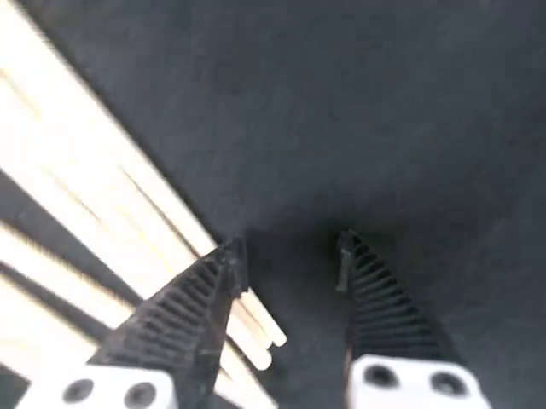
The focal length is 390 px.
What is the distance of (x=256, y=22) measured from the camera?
104 mm

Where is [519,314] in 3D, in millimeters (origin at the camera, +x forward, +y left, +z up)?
(141, -91, -42)

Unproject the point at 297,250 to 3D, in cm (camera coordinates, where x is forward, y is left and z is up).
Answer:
(13.3, -1.0, -1.8)

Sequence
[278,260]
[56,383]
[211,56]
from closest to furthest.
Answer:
[56,383] < [211,56] < [278,260]

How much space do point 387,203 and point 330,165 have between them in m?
0.024

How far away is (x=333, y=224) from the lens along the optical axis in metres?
0.129

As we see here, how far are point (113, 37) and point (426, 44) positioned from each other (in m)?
0.087

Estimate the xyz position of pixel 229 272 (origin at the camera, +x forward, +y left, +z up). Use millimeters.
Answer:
(119, 12, -22)

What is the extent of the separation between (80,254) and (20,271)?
24 mm

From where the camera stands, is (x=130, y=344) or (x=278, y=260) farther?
(x=278, y=260)

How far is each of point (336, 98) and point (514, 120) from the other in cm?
5.4

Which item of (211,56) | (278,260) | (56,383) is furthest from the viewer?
(278,260)

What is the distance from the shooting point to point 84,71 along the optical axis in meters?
0.112

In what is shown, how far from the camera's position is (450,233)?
0.130m

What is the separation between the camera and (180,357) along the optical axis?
86mm

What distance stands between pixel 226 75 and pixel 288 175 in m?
0.035

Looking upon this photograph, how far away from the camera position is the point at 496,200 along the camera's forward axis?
4.92 inches

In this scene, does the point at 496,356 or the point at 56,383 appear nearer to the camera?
the point at 56,383

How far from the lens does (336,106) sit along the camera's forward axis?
0.367ft

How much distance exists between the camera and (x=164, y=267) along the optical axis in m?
0.133

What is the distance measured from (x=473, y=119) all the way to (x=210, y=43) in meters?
0.079

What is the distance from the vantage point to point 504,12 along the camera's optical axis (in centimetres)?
10.4

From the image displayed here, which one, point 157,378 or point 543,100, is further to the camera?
point 543,100
